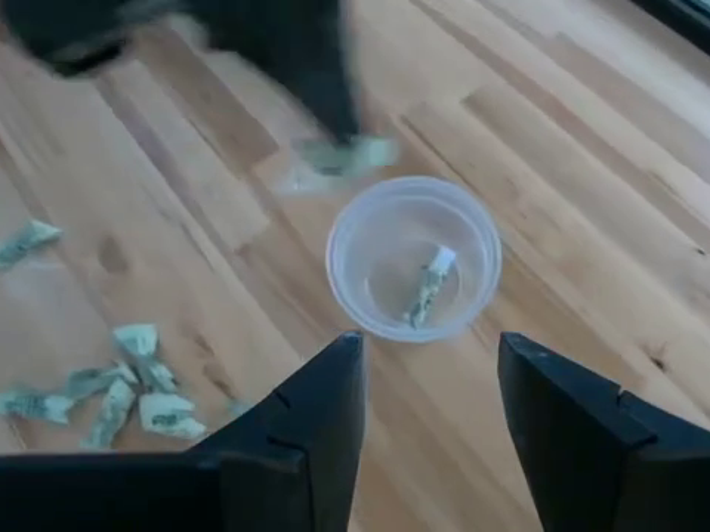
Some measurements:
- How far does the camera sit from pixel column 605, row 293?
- 13 inches
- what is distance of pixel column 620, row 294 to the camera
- 12 inches
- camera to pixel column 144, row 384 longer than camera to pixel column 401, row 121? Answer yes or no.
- No
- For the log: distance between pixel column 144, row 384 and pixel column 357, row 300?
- 6 inches
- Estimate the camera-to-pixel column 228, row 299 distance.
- 14 inches
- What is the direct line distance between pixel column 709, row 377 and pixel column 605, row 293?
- 3 inches
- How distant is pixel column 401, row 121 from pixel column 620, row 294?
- 8 inches
